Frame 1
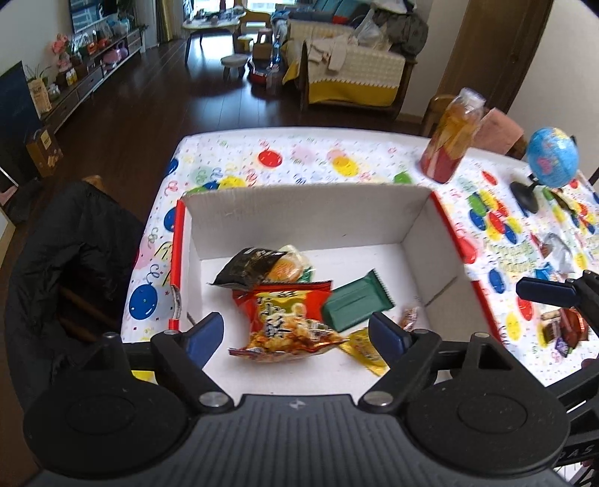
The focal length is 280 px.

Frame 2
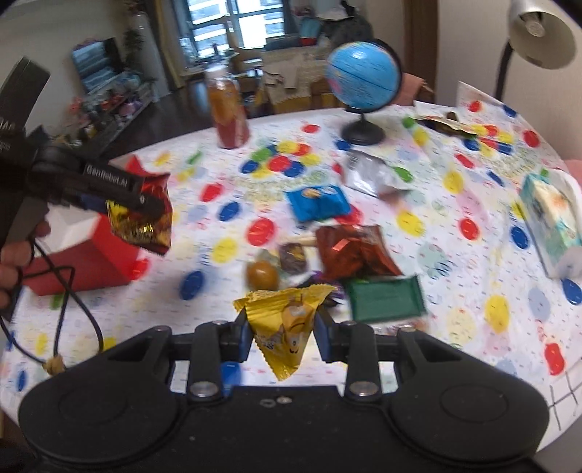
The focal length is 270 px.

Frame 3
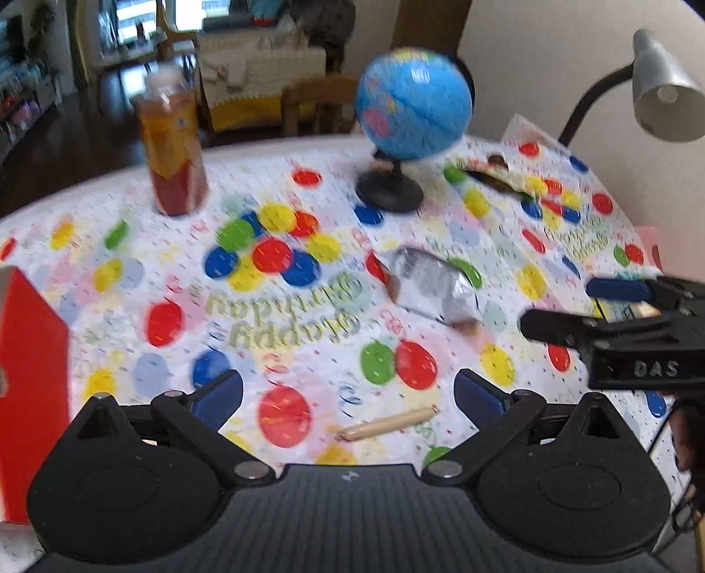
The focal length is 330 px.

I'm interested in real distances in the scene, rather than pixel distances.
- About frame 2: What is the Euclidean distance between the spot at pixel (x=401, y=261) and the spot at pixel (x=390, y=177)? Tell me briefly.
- Straight line: 13.4 centimetres.
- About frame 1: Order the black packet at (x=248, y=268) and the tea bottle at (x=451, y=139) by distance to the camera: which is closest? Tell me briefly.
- That would be the black packet.
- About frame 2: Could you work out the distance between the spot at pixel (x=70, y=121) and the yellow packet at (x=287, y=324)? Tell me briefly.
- My estimate is 354.6 centimetres.
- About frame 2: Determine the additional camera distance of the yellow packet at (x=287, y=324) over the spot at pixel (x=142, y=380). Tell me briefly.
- It's 6.7 centimetres farther away.
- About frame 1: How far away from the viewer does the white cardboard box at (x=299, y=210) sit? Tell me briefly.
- Approximately 29.7 centimetres.
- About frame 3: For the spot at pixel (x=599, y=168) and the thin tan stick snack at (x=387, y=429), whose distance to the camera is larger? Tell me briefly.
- Farther: the spot at pixel (x=599, y=168)
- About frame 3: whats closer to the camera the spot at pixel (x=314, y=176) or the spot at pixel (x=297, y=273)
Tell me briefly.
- The spot at pixel (x=297, y=273) is in front.
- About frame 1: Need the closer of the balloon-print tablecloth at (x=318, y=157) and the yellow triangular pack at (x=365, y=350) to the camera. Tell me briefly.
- The yellow triangular pack is closer to the camera.
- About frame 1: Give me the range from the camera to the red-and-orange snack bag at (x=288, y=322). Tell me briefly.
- That's 22.9 centimetres.
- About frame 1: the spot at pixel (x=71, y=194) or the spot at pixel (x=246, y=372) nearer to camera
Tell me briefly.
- The spot at pixel (x=246, y=372) is in front.
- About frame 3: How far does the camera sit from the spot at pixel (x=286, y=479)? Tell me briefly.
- I'd say 5.7 centimetres.
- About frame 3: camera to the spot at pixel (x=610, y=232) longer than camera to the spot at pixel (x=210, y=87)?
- no
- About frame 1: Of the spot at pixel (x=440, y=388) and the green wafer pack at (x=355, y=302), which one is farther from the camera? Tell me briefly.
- The green wafer pack at (x=355, y=302) is more distant.
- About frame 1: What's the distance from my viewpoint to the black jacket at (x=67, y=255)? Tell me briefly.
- About 32.4 centimetres from the camera.
